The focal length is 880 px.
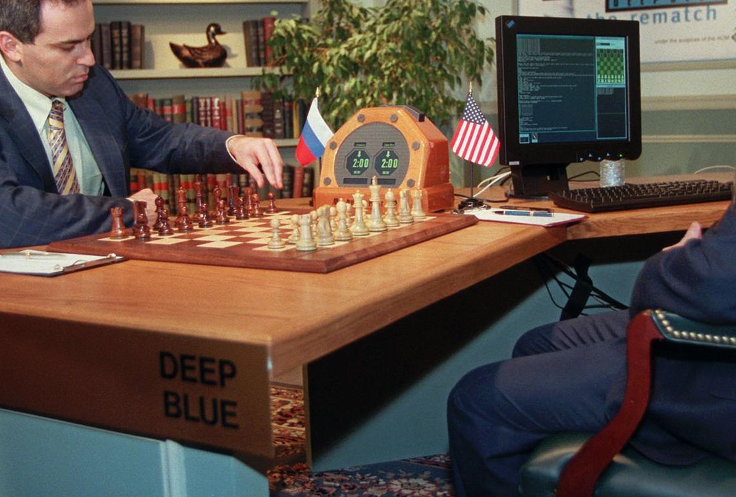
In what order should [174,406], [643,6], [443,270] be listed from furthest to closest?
[643,6] > [443,270] > [174,406]

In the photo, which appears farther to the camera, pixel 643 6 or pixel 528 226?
pixel 643 6

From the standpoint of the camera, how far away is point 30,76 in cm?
225

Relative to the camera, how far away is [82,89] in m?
2.40

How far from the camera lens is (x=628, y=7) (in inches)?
175

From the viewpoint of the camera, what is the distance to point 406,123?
218cm

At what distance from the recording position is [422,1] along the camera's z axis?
414 centimetres

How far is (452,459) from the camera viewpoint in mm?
1581

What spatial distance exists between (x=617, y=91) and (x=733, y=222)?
1370 millimetres

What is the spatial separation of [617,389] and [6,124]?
160cm

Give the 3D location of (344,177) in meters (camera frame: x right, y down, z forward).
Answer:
(-0.06, -0.18, 2.23)

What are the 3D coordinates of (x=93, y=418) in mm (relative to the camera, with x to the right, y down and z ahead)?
(-395, 245, 1274)

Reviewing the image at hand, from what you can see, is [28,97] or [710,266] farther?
[28,97]

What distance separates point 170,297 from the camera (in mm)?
1324

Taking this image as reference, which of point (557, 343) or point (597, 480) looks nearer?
point (597, 480)

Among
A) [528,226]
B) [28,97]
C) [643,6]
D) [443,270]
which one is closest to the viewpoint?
[443,270]

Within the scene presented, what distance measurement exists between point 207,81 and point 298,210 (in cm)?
315

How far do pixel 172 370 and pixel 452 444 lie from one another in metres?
0.61

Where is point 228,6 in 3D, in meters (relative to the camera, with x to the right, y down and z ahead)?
(-0.82, -1.43, 5.18)

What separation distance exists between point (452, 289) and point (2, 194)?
1.07 metres

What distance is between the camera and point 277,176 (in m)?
2.30

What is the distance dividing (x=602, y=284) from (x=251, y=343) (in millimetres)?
1919

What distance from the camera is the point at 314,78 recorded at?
433 cm
